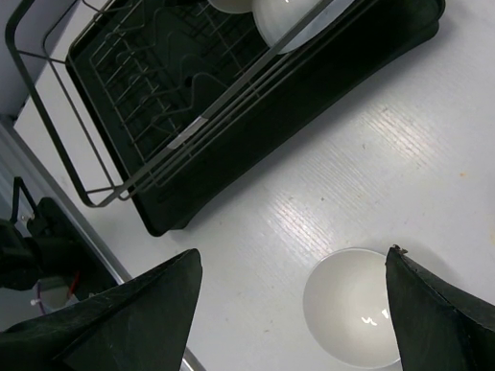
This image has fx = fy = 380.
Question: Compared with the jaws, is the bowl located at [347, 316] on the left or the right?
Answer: right

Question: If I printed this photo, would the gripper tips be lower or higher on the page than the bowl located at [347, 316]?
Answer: higher

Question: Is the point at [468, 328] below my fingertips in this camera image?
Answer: yes

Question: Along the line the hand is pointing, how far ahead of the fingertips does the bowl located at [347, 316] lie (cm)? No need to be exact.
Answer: 10

